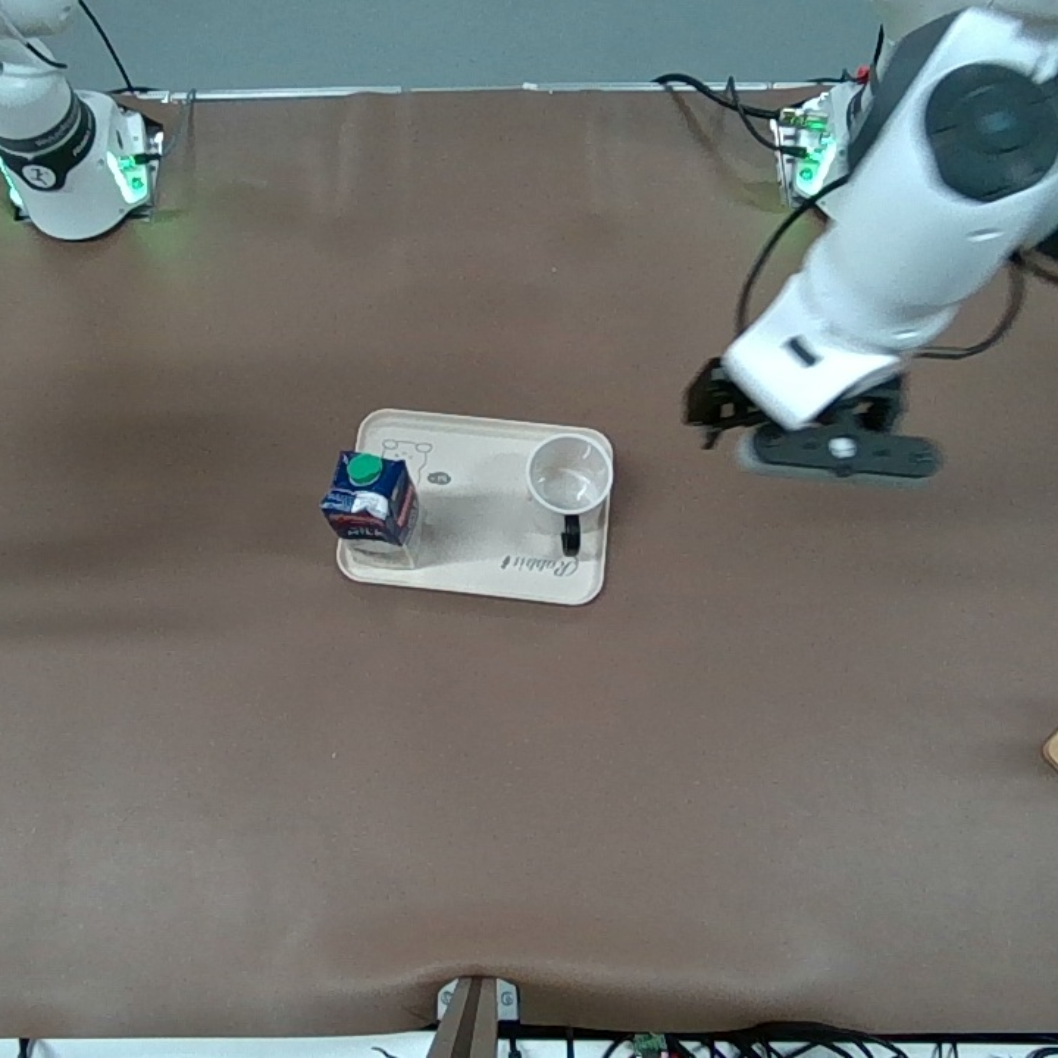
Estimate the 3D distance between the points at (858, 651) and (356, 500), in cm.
58.2
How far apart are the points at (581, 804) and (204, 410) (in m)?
0.645
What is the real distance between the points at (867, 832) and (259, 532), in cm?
74.0
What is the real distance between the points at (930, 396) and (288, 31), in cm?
195.6
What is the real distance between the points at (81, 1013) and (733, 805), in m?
0.690
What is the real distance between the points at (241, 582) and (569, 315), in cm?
52.6
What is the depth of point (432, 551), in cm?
111.9
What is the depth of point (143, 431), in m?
1.188
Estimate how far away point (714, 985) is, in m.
0.945
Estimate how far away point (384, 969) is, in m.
0.952
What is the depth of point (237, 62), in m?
2.439
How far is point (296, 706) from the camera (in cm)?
106.5
